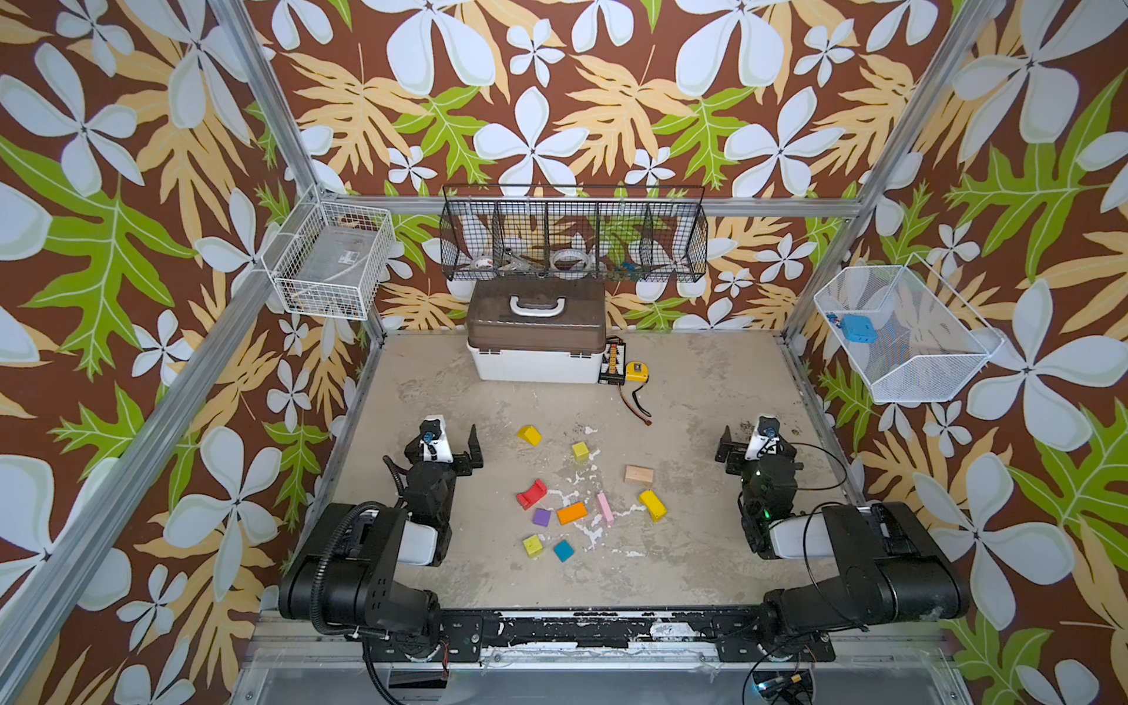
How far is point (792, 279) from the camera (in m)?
1.132
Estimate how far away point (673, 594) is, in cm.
81.0
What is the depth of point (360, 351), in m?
1.194
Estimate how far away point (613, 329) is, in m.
1.268
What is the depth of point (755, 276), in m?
1.123
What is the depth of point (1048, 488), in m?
0.586
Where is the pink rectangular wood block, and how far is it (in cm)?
(607, 516), 87.6 cm
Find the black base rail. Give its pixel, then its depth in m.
(726, 635), 0.756 m
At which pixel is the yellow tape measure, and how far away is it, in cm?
(638, 372), 111.1 cm
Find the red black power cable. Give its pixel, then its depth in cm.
(643, 412), 105.6 cm
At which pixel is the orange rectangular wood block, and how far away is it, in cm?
(574, 512), 89.8 cm
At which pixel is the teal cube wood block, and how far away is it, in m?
(563, 550), 0.855 m
